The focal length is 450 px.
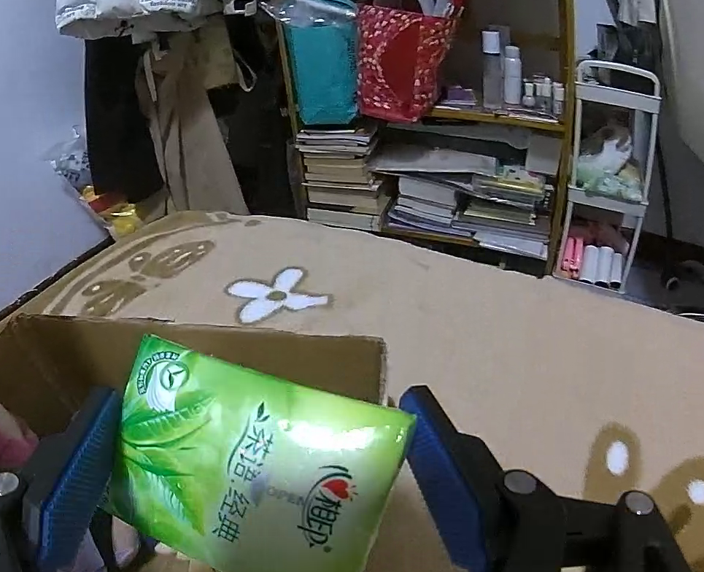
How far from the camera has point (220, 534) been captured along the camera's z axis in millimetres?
90

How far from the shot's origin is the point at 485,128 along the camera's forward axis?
1.001m

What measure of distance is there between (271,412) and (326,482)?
0.068 feet

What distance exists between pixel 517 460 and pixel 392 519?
3.74 inches

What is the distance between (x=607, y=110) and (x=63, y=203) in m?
1.516

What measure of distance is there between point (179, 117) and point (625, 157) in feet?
3.602

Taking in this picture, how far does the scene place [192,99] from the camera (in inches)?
40.15

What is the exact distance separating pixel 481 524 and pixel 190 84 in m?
1.160

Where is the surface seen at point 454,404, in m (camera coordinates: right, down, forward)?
(0.078, 0.087, 0.321)

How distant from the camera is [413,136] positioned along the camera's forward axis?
1098 millimetres

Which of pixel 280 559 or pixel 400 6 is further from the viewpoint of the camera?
pixel 400 6

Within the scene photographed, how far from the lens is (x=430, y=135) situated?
1.084 metres

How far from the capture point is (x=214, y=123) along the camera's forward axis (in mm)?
1063

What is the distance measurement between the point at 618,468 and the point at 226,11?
106.4 cm

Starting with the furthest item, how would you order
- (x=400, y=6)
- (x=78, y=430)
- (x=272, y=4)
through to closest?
1. (x=272, y=4)
2. (x=400, y=6)
3. (x=78, y=430)

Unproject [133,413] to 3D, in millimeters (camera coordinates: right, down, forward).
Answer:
(-54, 33, 101)

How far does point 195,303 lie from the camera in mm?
432

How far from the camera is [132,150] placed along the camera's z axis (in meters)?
1.009

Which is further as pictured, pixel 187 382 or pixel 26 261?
pixel 26 261

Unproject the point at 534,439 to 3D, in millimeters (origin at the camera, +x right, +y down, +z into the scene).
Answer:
(134, 107, 290)

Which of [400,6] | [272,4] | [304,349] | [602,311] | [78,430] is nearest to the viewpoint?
[78,430]

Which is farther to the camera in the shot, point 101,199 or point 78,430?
point 101,199

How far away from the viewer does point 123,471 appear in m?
0.096
